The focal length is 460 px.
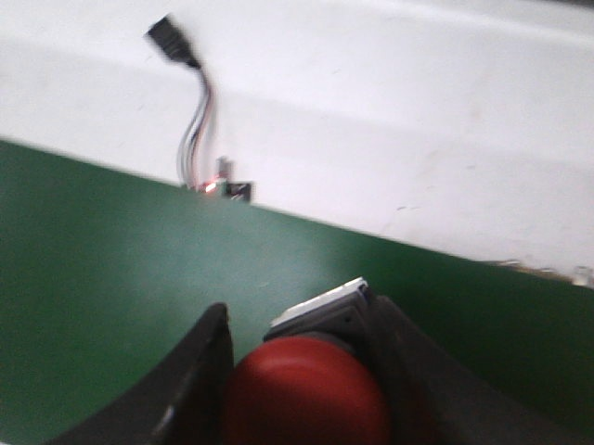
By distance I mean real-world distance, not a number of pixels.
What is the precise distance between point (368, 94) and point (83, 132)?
0.201m

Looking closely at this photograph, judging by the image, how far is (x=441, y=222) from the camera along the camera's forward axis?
0.283 meters

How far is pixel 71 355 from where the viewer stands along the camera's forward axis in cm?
23.7

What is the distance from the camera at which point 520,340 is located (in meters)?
0.206

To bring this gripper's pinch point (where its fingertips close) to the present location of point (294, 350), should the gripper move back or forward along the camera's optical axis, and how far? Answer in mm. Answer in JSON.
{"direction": "back", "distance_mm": 24}

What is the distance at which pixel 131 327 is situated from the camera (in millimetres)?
234

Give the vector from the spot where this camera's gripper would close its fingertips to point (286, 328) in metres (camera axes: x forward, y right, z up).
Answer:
(0.010, -0.005, -0.001)

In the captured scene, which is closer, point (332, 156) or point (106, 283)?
point (106, 283)

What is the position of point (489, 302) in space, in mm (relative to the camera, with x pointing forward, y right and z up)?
(209, 89, -41)

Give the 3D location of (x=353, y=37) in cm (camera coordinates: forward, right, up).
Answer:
(30.9, 4.0, 11.7)

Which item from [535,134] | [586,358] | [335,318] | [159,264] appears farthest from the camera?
[535,134]

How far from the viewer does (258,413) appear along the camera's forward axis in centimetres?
8.9

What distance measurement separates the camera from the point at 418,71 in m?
0.300

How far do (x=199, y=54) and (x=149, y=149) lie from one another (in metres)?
0.076

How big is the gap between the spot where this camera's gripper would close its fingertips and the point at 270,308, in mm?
109

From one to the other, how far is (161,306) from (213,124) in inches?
5.36

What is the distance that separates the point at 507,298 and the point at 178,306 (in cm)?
15.7

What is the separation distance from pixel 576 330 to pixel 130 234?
217 millimetres

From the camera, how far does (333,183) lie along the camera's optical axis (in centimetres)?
29.7

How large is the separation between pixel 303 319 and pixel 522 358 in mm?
131

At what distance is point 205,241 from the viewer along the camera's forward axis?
23.3 centimetres

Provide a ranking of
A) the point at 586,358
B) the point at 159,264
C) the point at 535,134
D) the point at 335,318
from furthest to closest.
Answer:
the point at 535,134 > the point at 159,264 > the point at 586,358 > the point at 335,318

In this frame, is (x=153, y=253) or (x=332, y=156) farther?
(x=332, y=156)

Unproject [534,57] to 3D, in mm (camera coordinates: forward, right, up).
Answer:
(290, 151, 97)

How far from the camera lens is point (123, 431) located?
6.4 cm

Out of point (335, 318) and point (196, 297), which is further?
point (196, 297)

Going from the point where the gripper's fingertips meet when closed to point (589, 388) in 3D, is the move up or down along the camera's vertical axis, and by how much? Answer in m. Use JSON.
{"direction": "down", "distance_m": 0.045}
